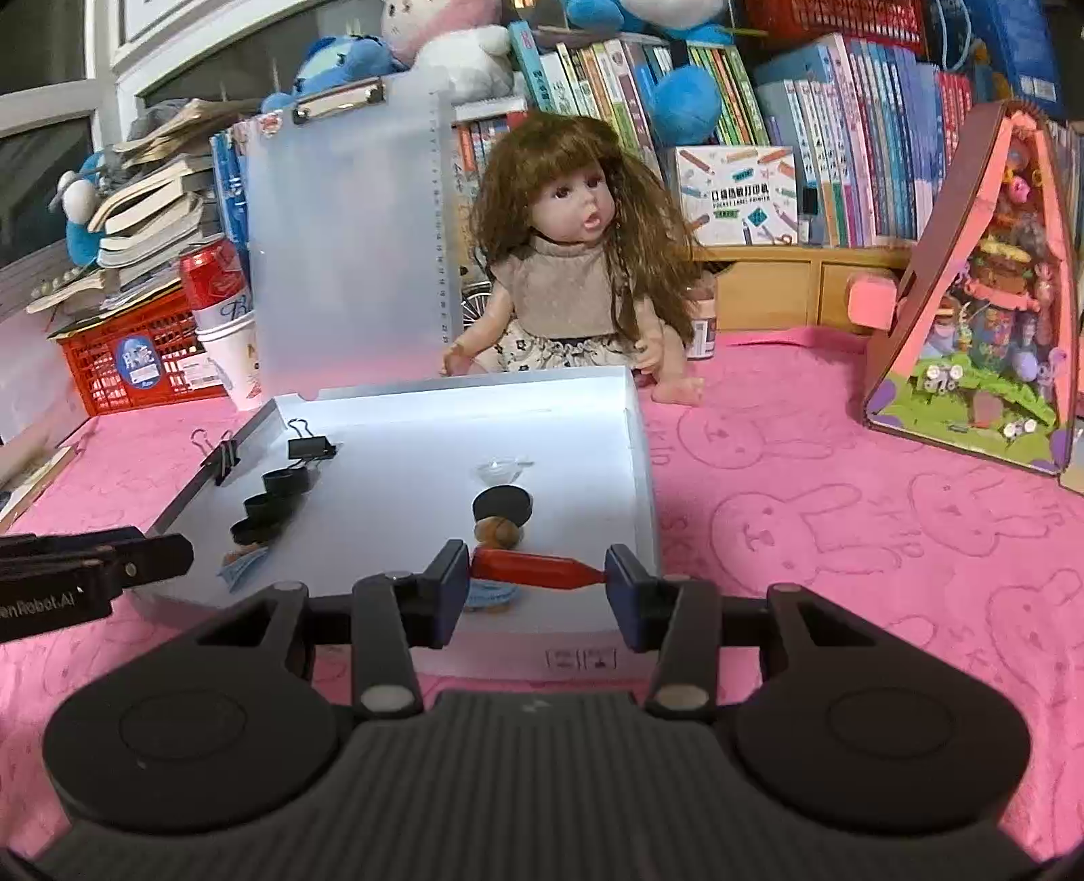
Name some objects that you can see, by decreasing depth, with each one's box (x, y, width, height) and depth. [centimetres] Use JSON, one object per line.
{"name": "white paper cup", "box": [196, 312, 70, 99], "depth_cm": 42.9}
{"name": "book", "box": [591, 43, 49, 114], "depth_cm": 42.5}
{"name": "book", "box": [541, 52, 38, 64], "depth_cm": 40.7}
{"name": "translucent clipboard", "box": [245, 71, 217, 326], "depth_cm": 40.6}
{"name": "white paper cup", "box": [193, 287, 60, 45], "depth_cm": 40.4}
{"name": "book", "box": [666, 146, 133, 101], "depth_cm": 40.2}
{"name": "book", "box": [104, 171, 110, 63], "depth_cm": 39.5}
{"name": "red soda can", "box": [179, 235, 68, 77], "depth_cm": 38.5}
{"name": "book", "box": [508, 20, 48, 92], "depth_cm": 37.9}
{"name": "book", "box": [714, 45, 54, 100], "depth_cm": 37.1}
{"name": "doll", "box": [442, 113, 261, 292], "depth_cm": 37.0}
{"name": "black binder clip", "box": [287, 418, 50, 44], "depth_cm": 34.0}
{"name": "black binder clip", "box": [190, 428, 50, 58], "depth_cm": 32.0}
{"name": "white box", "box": [136, 368, 523, 312], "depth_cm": 31.5}

